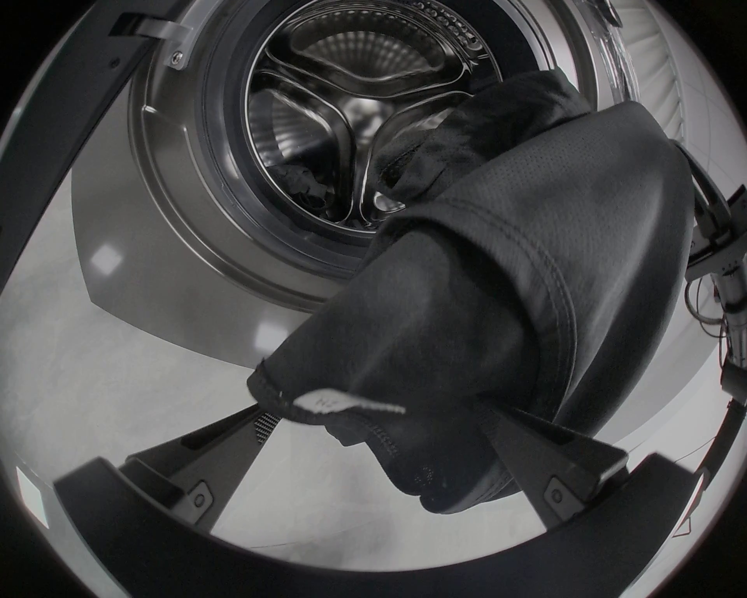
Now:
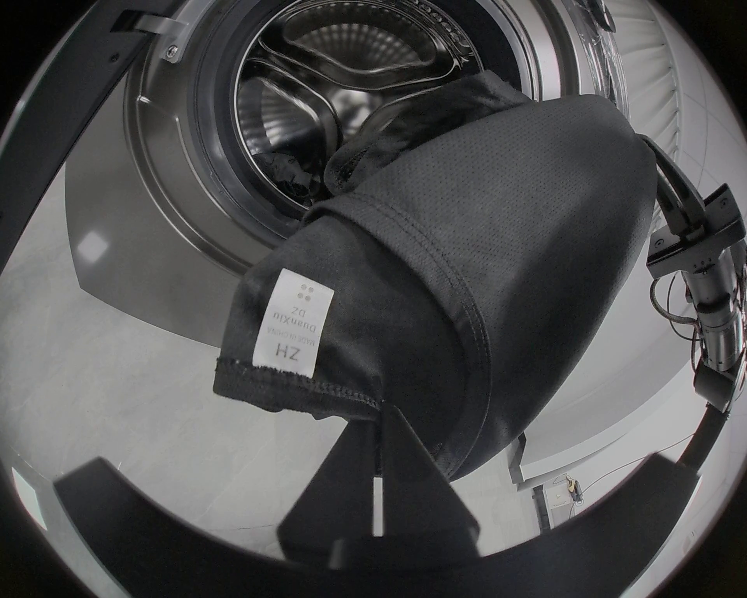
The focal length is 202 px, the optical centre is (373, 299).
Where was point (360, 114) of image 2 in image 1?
[372, 124]
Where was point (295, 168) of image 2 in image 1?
[309, 180]
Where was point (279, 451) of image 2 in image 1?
[295, 469]
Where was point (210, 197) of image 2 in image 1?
[222, 210]
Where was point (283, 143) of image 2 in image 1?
[296, 155]
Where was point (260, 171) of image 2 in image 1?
[274, 183]
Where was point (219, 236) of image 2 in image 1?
[232, 251]
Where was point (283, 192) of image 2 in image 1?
[299, 205]
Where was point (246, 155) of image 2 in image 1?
[260, 167]
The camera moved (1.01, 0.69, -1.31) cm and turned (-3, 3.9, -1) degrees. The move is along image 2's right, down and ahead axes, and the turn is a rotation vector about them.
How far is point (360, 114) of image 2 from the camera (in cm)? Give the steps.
Match in image 1: (372, 124)
Lens distortion: too large to triangulate
Estimated depth ≈ 31.3 cm
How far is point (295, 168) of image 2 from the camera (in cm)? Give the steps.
Match in image 1: (309, 180)
Lens distortion: too large to triangulate
Estimated depth ≈ 29.5 cm
